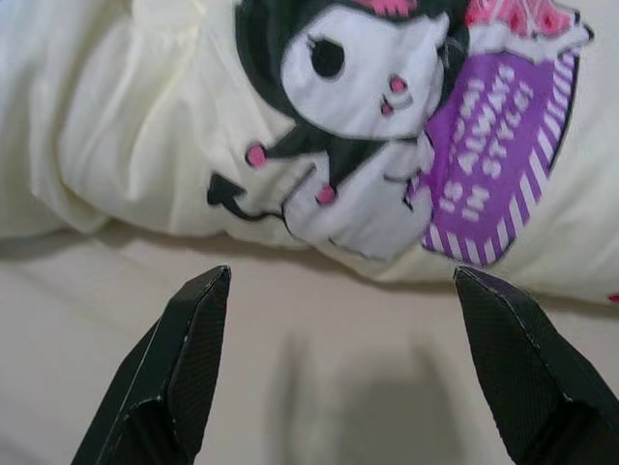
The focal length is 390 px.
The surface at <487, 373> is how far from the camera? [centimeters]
~9.2 cm

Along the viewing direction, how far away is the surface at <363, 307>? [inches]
~9.0 in

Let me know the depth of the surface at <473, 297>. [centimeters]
~10.2 cm

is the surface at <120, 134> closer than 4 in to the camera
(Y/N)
N

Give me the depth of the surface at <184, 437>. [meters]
~0.071 m

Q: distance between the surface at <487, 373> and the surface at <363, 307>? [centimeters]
~13.7 cm

